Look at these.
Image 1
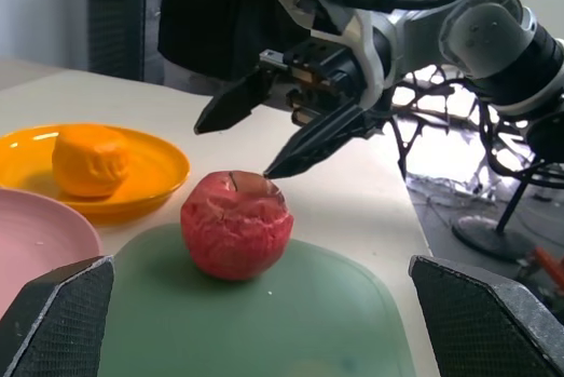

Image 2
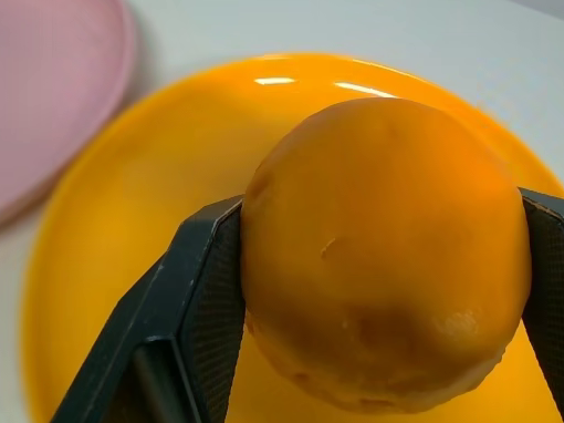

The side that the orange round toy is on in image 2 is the right.
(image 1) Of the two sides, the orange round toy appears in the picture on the left.
